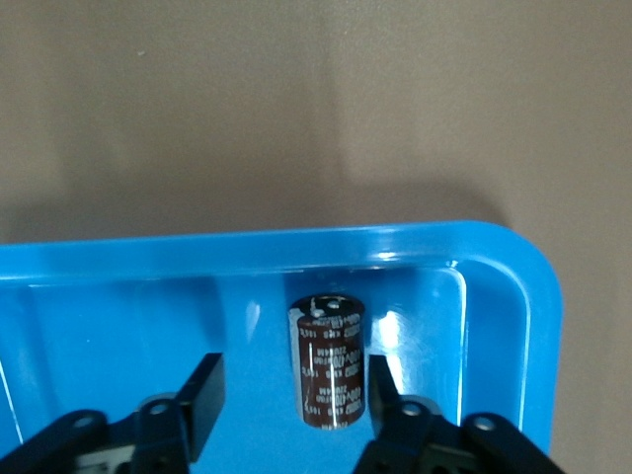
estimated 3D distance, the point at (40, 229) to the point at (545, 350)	8 inches
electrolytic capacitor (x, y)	(331, 359)
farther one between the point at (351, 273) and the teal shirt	Can't see any teal shirt
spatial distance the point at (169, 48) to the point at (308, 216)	3 inches
